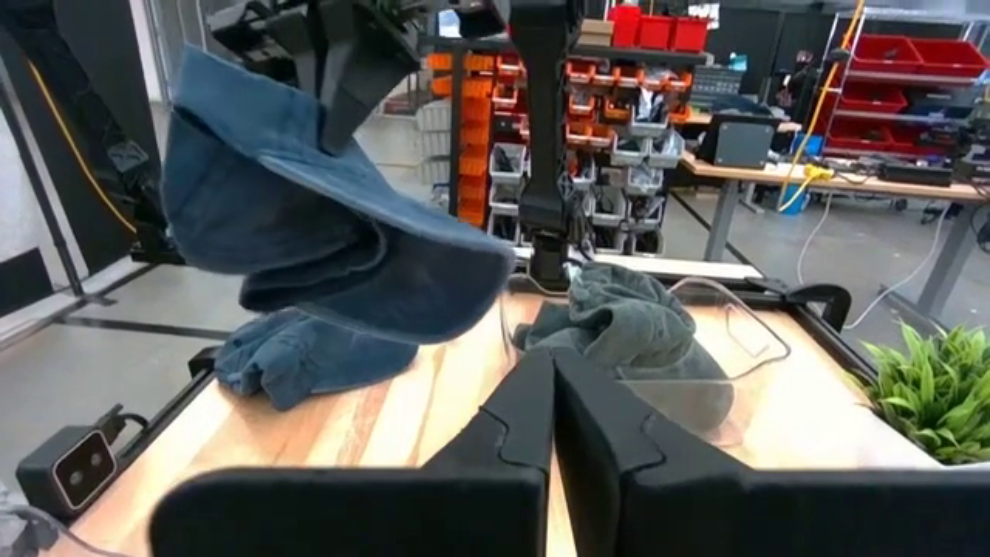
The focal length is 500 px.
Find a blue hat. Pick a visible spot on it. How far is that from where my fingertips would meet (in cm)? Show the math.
Where the fingertips would meet: at (546, 365), depth ~ 10.9 cm
Blue hat: at (286, 214), depth ~ 27.1 cm
Ahead = object depth - fingertip depth = 27.1 - 10.9 = 16.2 cm
Right of the fingertips ~ -12.6 cm
Down from the fingertips ~ -5.5 cm
Total distance = sqrt(ahead**2 + right**2 + down**2) = sqrt(16.2**2 + (-12.6)**2 + (-5.5)**2) = 21.2 cm
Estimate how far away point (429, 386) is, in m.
0.525
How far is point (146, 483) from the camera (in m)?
0.386
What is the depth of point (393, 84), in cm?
28.7
